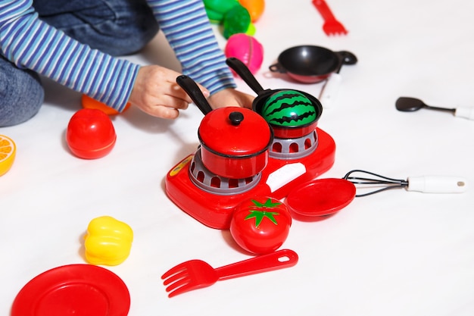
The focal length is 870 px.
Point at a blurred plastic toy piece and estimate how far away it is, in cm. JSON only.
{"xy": [90, 134], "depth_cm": 87.6}
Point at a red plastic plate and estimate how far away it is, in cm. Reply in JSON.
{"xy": [321, 197], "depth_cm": 83.2}
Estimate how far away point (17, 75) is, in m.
0.927
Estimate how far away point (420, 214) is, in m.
0.839
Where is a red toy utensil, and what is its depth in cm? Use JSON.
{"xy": [211, 275], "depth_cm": 77.1}
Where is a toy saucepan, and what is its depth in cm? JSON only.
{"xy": [230, 136], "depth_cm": 77.6}
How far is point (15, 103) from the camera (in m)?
0.925
